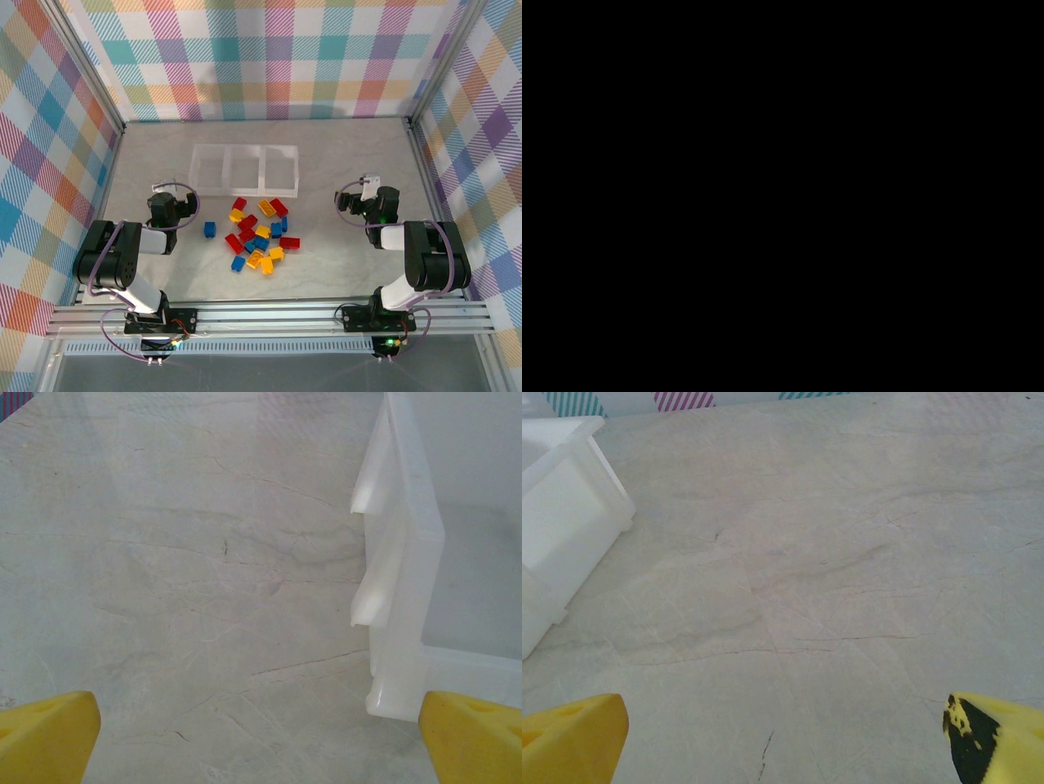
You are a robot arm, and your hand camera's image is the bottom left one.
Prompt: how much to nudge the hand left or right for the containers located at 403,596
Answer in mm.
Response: Maybe 47 mm to the right.

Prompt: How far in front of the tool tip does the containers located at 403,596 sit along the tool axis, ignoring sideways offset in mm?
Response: Roughly 24 mm ahead of the tips.

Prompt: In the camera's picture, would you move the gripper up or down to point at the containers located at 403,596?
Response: Direction: up.

